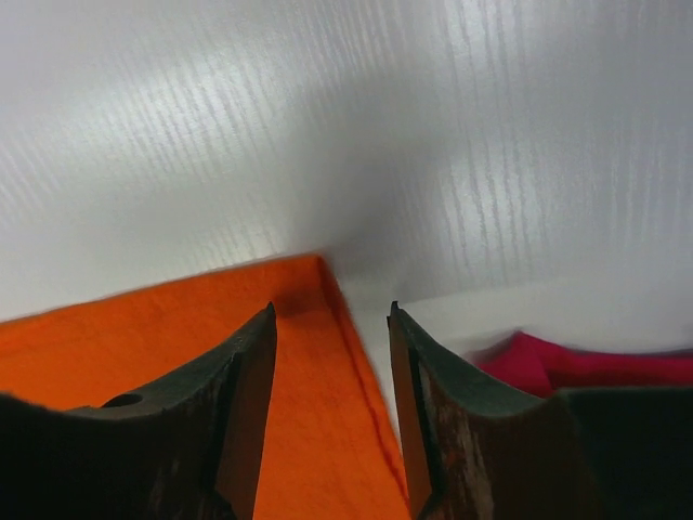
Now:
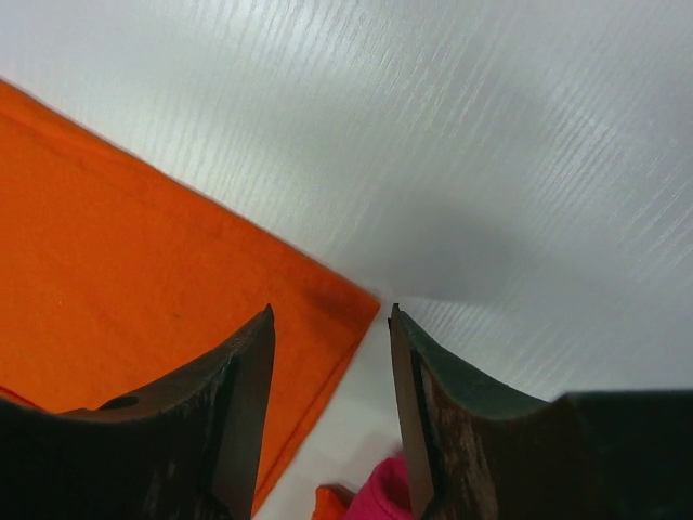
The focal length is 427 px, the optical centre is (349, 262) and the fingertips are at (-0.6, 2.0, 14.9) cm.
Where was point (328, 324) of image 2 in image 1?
[305, 317]
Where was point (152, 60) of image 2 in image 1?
out of view
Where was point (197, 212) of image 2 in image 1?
[129, 309]
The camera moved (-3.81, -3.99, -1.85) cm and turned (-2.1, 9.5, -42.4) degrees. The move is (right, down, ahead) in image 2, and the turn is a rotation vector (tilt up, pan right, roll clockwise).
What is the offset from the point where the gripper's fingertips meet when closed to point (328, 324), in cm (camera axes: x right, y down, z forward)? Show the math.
In image 1: (305, 317)
Lens distortion: small
With the camera's turn undone = (305, 317) rotated by (2.1, -9.5, 42.4) degrees = (217, 233)
Shift in x = 217 − 328 = -111 px
Pixels from centre = 217 − 349 = -132 px
Depth = (focal length × move right − pixels from centre × move ahead) / shift = (427 × (-3.81) − (-132) × (-1.85)) / (-111) = (-1626.87 − 244.2) / (-111) = -1871.07 / (-111) = 16.9 cm
Right of the camera = (x − centre x) × depth / focal length = (328 − 349) × 16.9 / 427 = -0.8 cm
Down from the camera = (y − centre y) × depth / focal length = (324 − 262) × 16.9 / 427 = 2.5 cm
Offset = (right, down, depth) − fingertips = (-0.8, 2.5, 16.9) − (-0.6, 2.0, 14.9) = (-0.2, 0.5, 2.0) cm
Would the fingertips close on that exact spot? maybe
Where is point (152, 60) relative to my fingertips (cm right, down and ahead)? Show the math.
In image 1: out of view, so can't triangulate
Depth ≈ 14.9 cm
Right of the camera ≈ -7.0 cm
Down from the camera ≈ -7.2 cm
Offset = (right, down, depth) − fingertips = (-7.0, -7.2, 14.9) − (-0.6, 2.0, 14.9) = (-6.4, -9.2, 0.0) cm
Would the fingertips close on that exact spot? no
